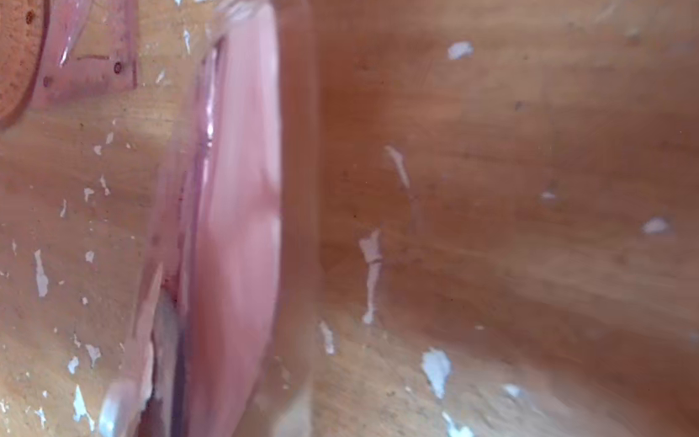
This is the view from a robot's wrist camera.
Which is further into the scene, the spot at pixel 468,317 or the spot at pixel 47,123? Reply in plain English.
Of the spot at pixel 468,317 and the spot at pixel 47,123, the one sitting further away is the spot at pixel 47,123.
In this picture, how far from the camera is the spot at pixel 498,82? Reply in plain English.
Relative to the camera, the spot at pixel 498,82 sits at a depth of 5.2 inches.
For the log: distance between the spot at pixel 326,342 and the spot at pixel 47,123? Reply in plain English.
The straight-line distance between the spot at pixel 326,342 and the spot at pixel 47,123 is 5.8 inches.
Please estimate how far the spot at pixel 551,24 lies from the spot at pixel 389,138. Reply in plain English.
The real-world distance between the spot at pixel 551,24 and the spot at pixel 389,138 is approximately 1.5 inches.
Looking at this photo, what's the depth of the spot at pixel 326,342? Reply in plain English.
From the lens, the spot at pixel 326,342 is about 6.1 inches away.
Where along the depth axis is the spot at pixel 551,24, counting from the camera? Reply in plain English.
The z-distance from the camera to the spot at pixel 551,24 is 5.0 inches.
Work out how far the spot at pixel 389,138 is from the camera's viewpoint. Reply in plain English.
The estimated depth of the spot at pixel 389,138 from the camera is 5.7 inches.
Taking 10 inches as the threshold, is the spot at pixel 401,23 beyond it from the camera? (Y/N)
N
